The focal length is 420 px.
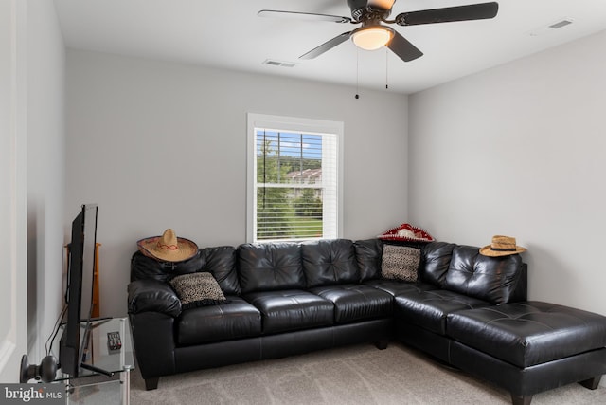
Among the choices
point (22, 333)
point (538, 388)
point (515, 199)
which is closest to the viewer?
point (22, 333)

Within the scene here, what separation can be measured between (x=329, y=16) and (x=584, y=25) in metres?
2.08

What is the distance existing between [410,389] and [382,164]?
2.85 metres

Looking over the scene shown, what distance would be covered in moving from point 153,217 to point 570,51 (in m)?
3.96

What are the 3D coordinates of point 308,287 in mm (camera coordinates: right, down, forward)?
(53, 868, 4246)

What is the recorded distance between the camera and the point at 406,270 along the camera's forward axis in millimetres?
4453

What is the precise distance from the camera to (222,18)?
3072 millimetres

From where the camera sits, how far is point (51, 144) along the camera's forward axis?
2.69m

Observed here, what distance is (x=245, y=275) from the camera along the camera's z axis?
404 centimetres

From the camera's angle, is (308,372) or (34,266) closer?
(34,266)

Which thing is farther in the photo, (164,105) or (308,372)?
(164,105)

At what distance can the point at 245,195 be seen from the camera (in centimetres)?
444

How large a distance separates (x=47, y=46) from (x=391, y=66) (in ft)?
9.77

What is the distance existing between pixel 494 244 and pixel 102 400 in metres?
3.29

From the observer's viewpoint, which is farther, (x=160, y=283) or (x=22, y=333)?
(x=160, y=283)

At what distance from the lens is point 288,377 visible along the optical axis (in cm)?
324

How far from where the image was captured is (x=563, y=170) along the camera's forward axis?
352 centimetres

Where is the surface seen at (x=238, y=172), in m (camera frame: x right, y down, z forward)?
(-0.68, -0.32, 4.40)

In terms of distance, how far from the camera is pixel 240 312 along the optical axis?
3.31 m

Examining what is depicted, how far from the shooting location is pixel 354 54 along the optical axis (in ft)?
12.6

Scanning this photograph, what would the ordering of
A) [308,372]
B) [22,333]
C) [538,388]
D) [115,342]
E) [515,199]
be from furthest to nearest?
1. [515,199]
2. [308,372]
3. [538,388]
4. [115,342]
5. [22,333]

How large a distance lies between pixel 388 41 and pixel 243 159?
224 centimetres

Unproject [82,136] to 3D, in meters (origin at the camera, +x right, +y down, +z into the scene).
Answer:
(-1.99, -0.60, 3.78)
